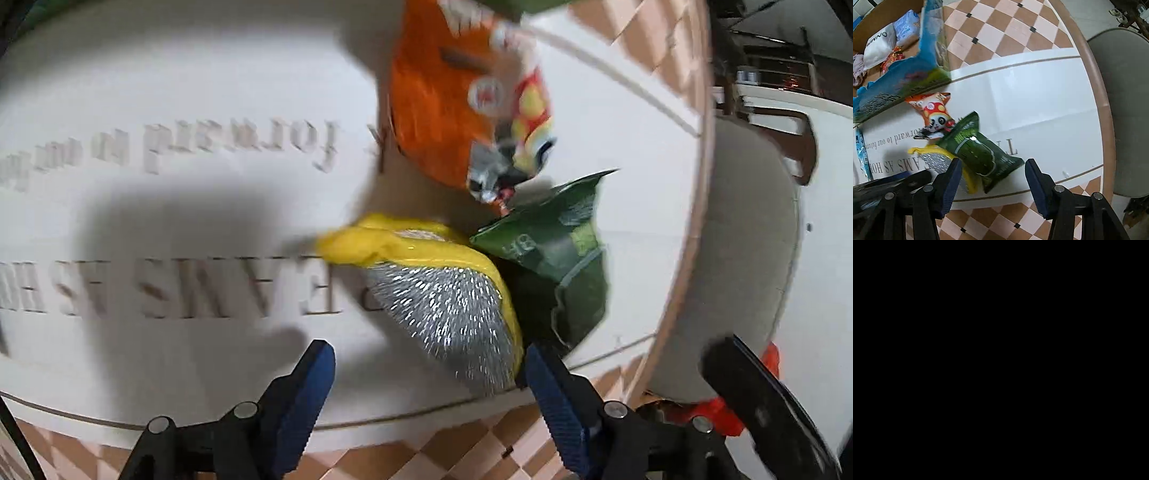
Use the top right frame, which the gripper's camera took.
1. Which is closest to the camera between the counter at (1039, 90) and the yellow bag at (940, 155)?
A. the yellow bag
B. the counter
A. the yellow bag
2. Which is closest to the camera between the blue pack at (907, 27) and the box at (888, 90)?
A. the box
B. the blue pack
A. the box
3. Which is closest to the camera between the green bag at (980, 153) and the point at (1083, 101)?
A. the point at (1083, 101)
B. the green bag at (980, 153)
B. the green bag at (980, 153)
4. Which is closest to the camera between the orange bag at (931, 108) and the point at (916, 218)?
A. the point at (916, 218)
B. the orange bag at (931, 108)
A. the point at (916, 218)
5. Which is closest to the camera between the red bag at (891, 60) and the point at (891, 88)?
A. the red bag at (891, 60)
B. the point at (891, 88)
B. the point at (891, 88)
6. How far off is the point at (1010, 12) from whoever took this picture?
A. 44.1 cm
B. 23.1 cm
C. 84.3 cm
B. 23.1 cm
